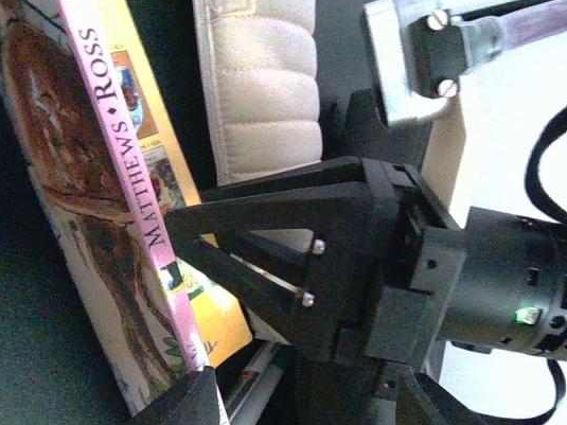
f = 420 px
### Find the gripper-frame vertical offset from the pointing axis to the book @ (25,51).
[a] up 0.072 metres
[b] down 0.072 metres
[a]

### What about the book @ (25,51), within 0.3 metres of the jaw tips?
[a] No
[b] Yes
[b]

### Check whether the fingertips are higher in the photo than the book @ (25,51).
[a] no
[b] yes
[a]

